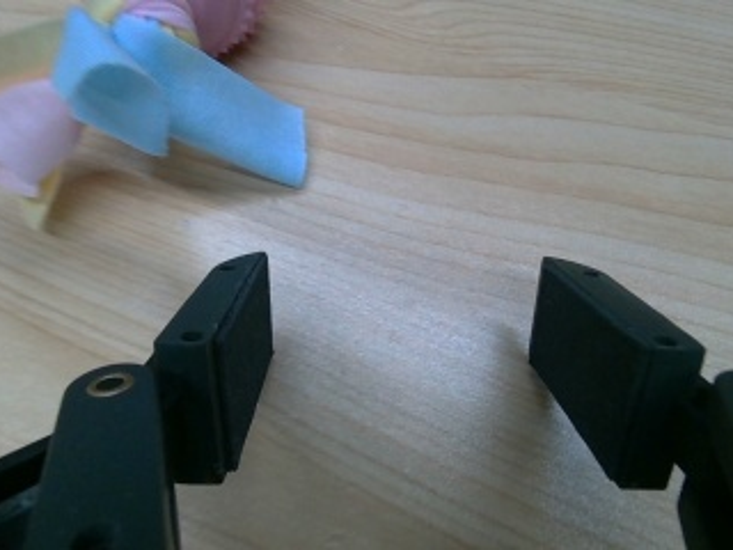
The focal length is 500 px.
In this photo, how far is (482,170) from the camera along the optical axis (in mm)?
135

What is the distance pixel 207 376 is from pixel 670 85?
0.526 feet

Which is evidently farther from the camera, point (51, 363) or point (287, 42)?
point (287, 42)

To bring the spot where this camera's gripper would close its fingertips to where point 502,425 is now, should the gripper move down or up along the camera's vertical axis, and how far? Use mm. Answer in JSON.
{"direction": "down", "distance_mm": 24}

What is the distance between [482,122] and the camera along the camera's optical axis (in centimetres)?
14.3

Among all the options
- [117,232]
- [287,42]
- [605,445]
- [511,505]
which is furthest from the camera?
[287,42]

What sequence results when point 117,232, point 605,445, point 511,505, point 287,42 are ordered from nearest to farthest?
point 605,445, point 511,505, point 117,232, point 287,42

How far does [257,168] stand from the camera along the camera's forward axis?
0.125 m

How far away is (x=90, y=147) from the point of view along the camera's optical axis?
0.443ft

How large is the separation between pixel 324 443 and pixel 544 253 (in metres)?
0.069

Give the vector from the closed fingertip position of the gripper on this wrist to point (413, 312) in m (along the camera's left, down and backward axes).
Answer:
(-0.003, 0.002, -0.002)

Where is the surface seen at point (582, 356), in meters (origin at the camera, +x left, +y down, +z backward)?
(-0.034, 0.013, -0.078)

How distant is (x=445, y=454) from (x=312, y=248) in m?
0.056

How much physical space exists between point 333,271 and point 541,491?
0.210ft

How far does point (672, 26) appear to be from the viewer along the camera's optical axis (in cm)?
16.7

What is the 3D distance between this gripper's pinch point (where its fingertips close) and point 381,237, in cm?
2.0

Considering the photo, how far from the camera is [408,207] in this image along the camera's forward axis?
0.421ft

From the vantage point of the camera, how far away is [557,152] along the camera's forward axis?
0.139 metres

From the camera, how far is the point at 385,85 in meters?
0.149

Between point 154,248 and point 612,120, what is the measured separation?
0.131 metres

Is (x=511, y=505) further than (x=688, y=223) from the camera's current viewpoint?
No

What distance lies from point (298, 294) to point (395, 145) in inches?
2.04

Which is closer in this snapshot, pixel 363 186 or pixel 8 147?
pixel 8 147

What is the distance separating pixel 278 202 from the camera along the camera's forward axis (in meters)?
0.128

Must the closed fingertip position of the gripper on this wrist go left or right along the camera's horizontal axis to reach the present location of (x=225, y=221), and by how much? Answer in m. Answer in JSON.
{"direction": "left", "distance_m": 0.043}

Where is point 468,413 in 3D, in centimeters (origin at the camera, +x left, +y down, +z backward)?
(-2.1, 2.9, -10.4)

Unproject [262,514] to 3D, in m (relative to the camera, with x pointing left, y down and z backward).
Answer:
(0.020, 0.045, -0.093)
